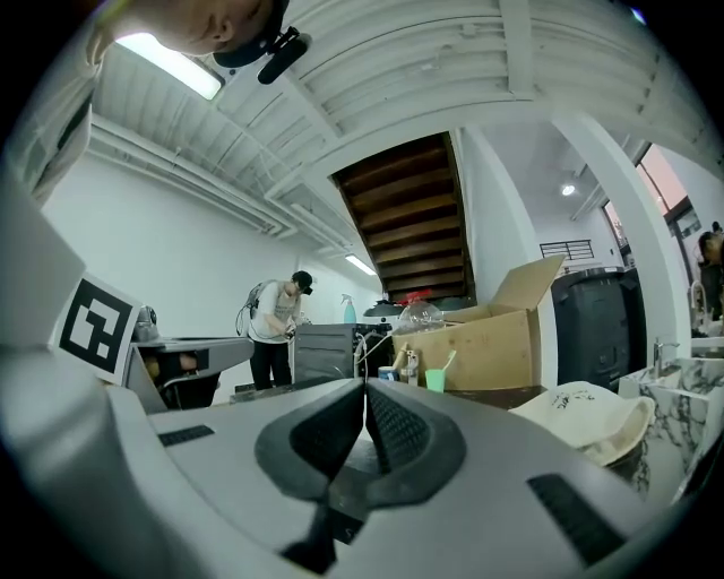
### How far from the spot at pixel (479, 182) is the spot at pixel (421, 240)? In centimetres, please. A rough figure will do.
My estimate is 103 cm.

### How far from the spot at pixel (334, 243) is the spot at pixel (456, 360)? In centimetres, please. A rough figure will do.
My estimate is 274 cm.

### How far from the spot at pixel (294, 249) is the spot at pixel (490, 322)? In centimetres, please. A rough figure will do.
My estimate is 298 cm.

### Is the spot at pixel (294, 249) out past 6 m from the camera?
No

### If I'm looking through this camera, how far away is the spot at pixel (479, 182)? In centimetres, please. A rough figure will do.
The spot at pixel (479, 182) sits about 118 cm away.

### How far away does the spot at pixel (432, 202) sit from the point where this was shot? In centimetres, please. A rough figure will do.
171 cm from the camera.

